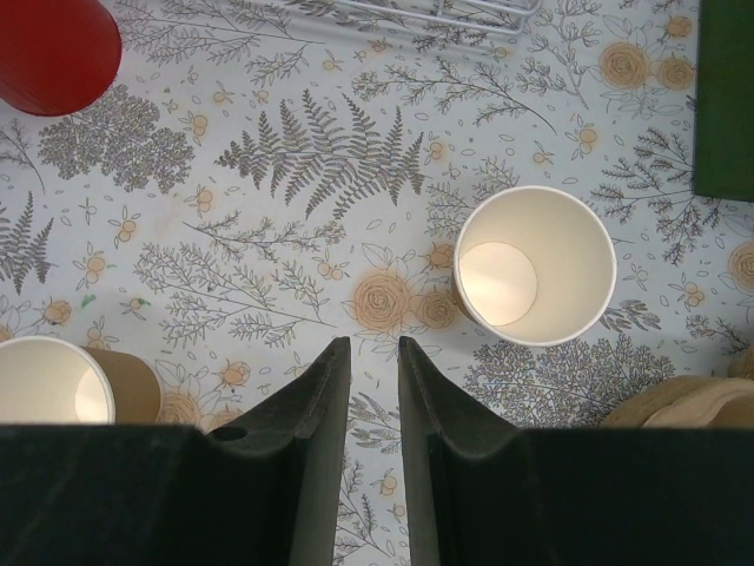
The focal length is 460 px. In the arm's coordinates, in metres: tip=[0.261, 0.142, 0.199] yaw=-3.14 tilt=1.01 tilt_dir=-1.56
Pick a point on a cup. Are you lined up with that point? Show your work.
Cup: pixel (535, 268)
Where the gripper would land if lowered straight down: (378, 350)
Gap right in the picture ≈ 0.112 m
Gap up in the picture ≈ 0.059 m
Picture right, in the arm's axes = (cos(yaw), sin(yaw)) = (cos(-3.14), sin(-3.14)) = (-1.000, -0.002)
Picture up, in the arm's axes = (-sin(yaw), cos(yaw)) = (0.002, -1.000)
Move = gap right × picture right + gap up × picture up = 0.112 × (-1.000, -0.002) + 0.059 × (0.002, -1.000) = (-0.112, -0.059) m
Goal = tip + move = (0.261, 0.142) + (-0.112, -0.059) = (0.149, 0.083) m
Length of the move = √((-0.112)² + (-0.059)²) = 0.127 m
Lined up (within 0.02 m)? 0.127 ≥ 0.02, so no
